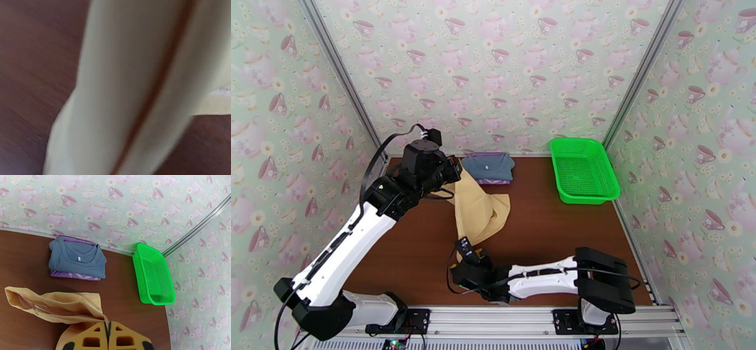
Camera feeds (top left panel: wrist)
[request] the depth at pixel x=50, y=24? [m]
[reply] That's 0.205 meters.
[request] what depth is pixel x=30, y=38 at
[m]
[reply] Approximately 0.198 meters.
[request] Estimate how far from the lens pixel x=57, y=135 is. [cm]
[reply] Around 17.3 centimeters.
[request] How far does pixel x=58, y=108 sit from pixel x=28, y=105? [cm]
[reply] They're about 2.2 centimeters apart.
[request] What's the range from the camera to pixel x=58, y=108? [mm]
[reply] It's 180 millimeters away.
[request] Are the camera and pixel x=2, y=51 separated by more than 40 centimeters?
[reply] no
